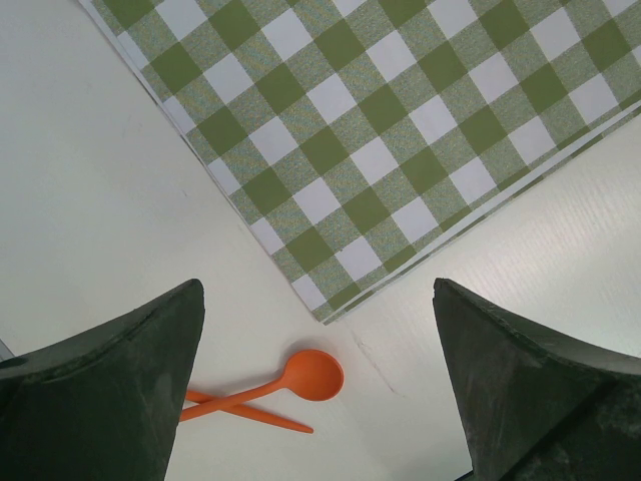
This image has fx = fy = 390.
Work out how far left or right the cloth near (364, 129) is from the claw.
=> From here, 1.2 in to the right.
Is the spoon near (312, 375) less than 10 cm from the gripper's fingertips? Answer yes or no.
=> no
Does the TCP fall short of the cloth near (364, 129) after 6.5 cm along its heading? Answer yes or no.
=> yes
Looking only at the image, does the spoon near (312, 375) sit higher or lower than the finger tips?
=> In the image, the spoon near (312, 375) appears lower than the finger tips.
